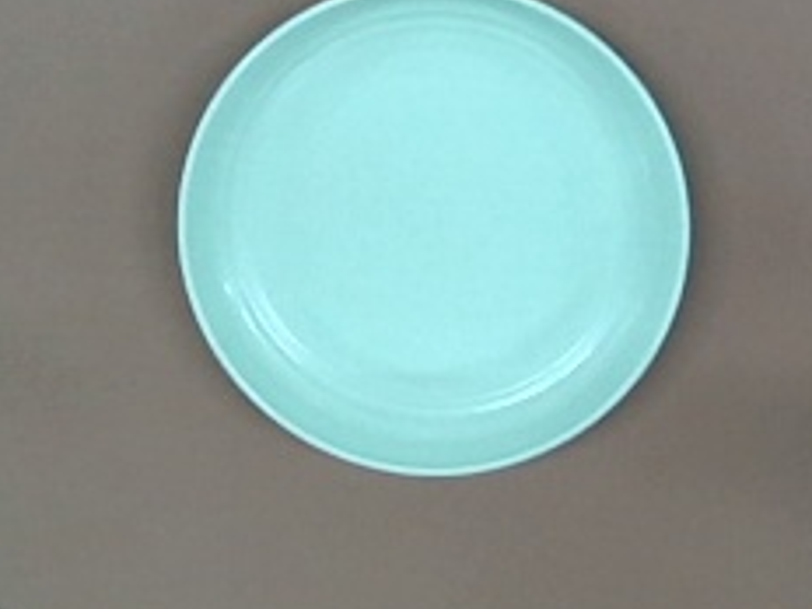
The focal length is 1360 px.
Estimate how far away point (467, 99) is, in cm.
53.4
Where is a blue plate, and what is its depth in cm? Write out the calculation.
Pixel: (435, 187)
Opposite edges: (180, 227), (687, 227)
Size in the image = 687 - 180 = 507 px
True size: about 19.7 cm
Distance from the camera = focal length * true size / size in the image = 1360 * 19.7 / 507 = 52.8 cm
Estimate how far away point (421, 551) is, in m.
0.58
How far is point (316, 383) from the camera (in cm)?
55.3
